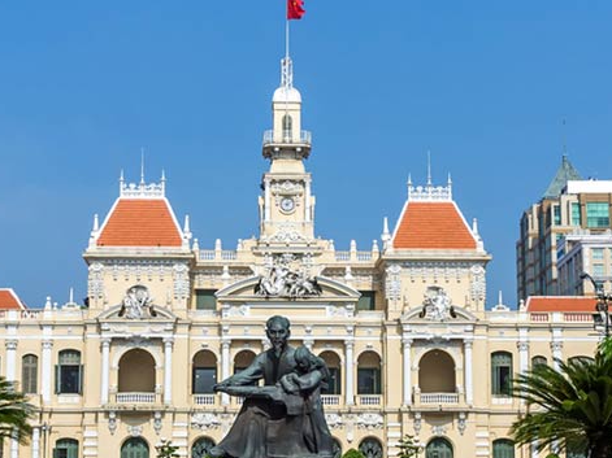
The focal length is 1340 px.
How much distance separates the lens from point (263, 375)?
2556cm

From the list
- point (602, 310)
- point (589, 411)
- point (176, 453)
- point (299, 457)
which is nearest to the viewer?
point (299, 457)

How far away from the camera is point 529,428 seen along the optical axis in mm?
35100

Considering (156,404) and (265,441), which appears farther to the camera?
(156,404)

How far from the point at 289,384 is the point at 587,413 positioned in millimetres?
11276

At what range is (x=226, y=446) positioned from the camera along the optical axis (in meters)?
24.8

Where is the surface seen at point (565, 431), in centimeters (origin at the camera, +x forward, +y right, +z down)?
(3458, 669, 522)

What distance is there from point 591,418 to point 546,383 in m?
2.87

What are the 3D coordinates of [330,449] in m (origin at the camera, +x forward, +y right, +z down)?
(24.82, 0.46, 4.09)

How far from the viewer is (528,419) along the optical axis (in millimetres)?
35350

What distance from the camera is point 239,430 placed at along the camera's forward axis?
2487cm

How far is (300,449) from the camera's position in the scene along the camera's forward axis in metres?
24.7

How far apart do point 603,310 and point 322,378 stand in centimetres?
2725

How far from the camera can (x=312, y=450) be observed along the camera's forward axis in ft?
81.2

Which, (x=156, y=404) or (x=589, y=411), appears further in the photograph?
(x=156, y=404)

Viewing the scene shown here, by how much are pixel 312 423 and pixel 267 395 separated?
101 cm

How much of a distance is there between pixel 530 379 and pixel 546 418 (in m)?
1.14

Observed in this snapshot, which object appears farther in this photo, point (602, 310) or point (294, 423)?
point (602, 310)

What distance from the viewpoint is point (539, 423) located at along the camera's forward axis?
3488 centimetres

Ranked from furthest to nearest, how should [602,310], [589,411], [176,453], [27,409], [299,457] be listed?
[176,453] → [602,310] → [27,409] → [589,411] → [299,457]

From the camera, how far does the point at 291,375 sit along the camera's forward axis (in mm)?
25069

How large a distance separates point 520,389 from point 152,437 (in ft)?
155

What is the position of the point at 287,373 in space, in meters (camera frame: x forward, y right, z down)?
(25.37, -0.34, 2.73)
